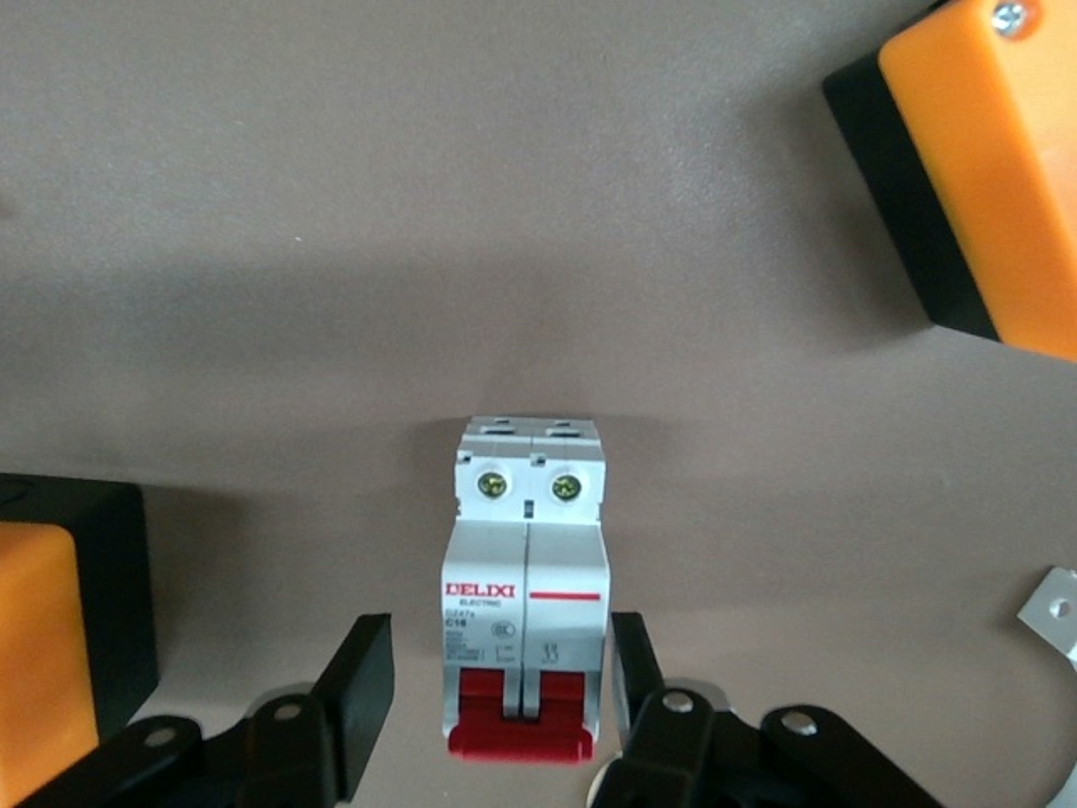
How far away does the breaker at pixel 525,573 sit from the point where this was shot? Use m.
Answer: 0.137 m.
What's the physical length of the breaker at pixel 525,573? Use m.
Answer: 0.084 m.
Does the breaker at pixel 525,573 surpass 0.017 m in width? Yes or no?
Answer: Yes.
